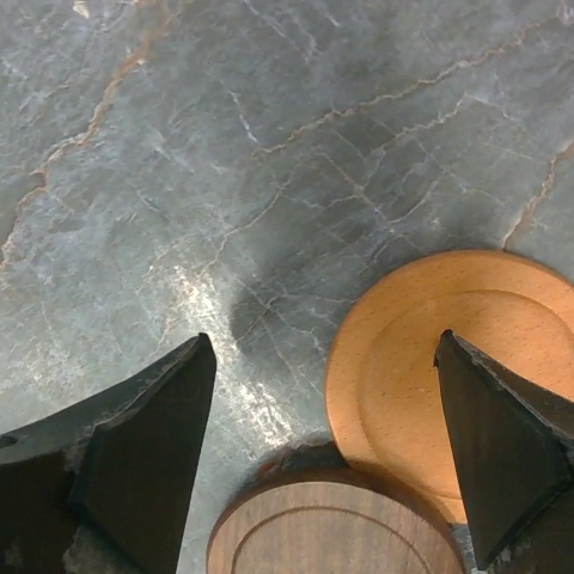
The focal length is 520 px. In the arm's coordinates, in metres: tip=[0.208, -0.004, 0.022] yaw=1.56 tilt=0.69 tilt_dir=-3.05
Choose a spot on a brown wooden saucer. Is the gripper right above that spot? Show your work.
Brown wooden saucer: pixel (483, 293)
Where the gripper would land: (328, 336)
Error right in the image ~ 0.046 m
Error up in the image ~ 0.014 m
Image right, in the arm's axes = (cos(yaw), sin(yaw)) = (cos(1.56), sin(1.56)) = (0.011, 1.000)
Image up, in the arm's axes = (-sin(yaw), cos(yaw)) = (-1.000, 0.011)
Move = error right * image right + error up * image up = 0.046 * (0.011, 1.000) + 0.014 * (-1.000, 0.011) = (-0.013, 0.046) m
New position = tip + move = (0.208, -0.004) + (-0.013, 0.046) = (0.195, 0.042) m
Distance to move = sqrt((-0.013)**2 + 0.046**2) = 0.048 m
Lined up (within 0.02 m)? 0.048 >= 0.02, so no
